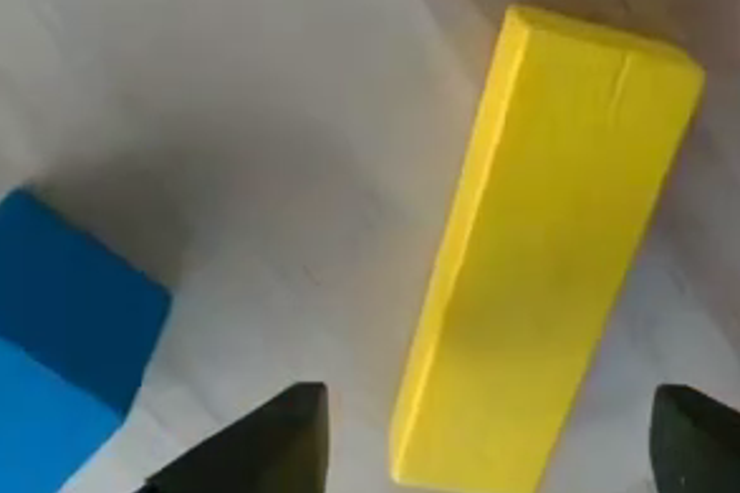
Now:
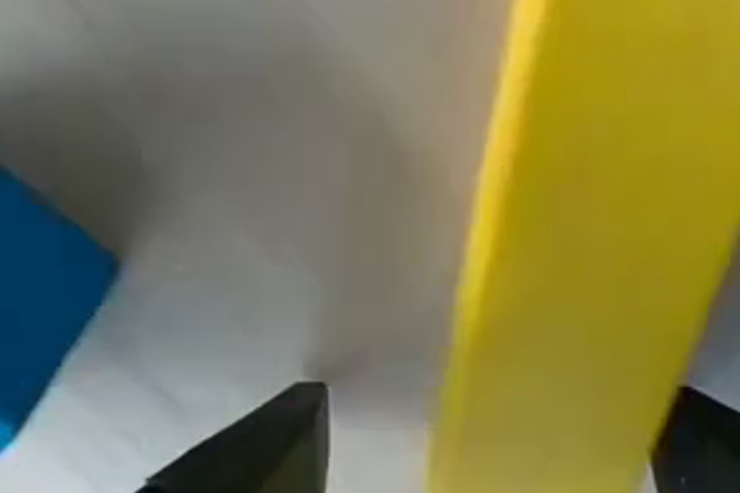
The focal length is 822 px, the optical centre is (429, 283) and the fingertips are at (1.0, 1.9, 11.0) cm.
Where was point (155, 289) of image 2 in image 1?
[202, 313]
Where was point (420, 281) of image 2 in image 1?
[396, 293]
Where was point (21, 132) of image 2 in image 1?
[98, 204]
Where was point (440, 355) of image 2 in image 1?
[407, 348]
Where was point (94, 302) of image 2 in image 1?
[160, 324]
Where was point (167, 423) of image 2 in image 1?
[207, 416]
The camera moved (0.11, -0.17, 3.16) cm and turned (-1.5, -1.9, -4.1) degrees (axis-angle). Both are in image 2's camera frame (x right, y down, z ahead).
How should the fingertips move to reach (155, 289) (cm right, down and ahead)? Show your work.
In image 1: (202, 313)
Lens distortion: small
Corrected for the turn = (202, 313) rotated by (1.5, 1.9, 4.1) degrees = (230, 276)
Disparity in x = 230 − 155 = 75 px
Pixels from centre = 230 − 429 = -199 px
Depth = (focal length × move right − pixels from centre × move ahead) / disparity = (822 × 0.11 − (-199) × 3.16) / 75 = (90.42 − (-628.84)) / 75 = 719.26 / 75 = 9.6 cm
Right of the camera = (x − centre x) × depth / focal length = (155 − 429) × 9.6 / 822 = -3.2 cm
Down from the camera = (y − centre y) × depth / focal length = (289 − 283) × 9.6 / 822 = 0.1 cm
From the fingertips = (right, down, depth) − fingertips = (-3.2, 0.1, 9.6) − (1.0, 1.9, 11.0) = (-4.2, -1.8, -1.4) cm
Between the fingers? no
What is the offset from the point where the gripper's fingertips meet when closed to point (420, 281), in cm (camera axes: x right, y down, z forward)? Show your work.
In image 1: (396, 293)
Lens distortion: small, but the point shifts too little to triangulate reliably
Depth ≈ 9.8 cm
Right of the camera = (x − centre x) × depth / focal length = (420 − 429) × 9.8 / 822 = -0.1 cm
Down from the camera = (y − centre y) × depth / focal length = (281 − 283) × 9.8 / 822 = 0.0 cm
From the fingertips = (right, down, depth) − fingertips = (-0.1, 0.0, 9.8) − (1.0, 1.9, 11.0) = (-1.1, -1.9, -1.2) cm
Between the fingers? no
